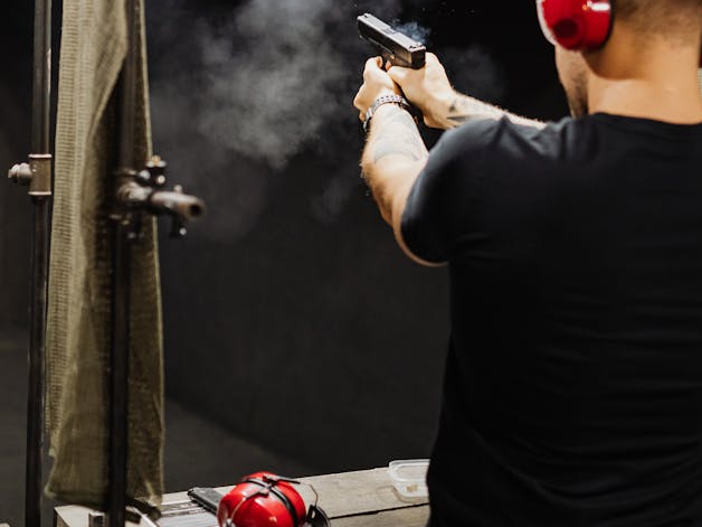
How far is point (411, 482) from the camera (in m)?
2.910
